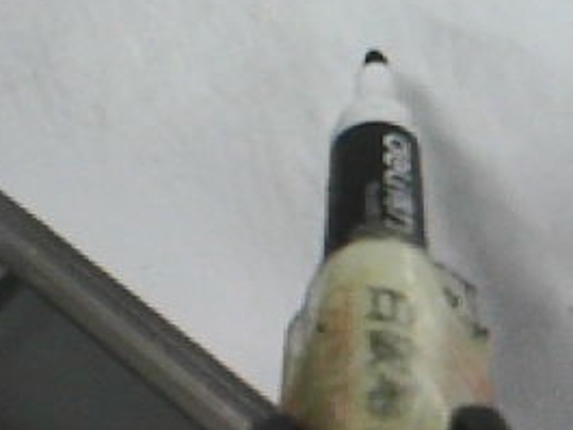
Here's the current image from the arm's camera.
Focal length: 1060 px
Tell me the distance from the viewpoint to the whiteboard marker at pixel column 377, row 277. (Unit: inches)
5 in

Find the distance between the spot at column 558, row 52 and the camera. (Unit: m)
0.18 m

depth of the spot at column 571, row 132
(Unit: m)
0.18 m

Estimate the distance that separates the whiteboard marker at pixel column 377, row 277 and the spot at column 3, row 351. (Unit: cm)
126 cm

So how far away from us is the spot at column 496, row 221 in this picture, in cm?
20 cm

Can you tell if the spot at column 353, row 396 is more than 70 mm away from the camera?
yes

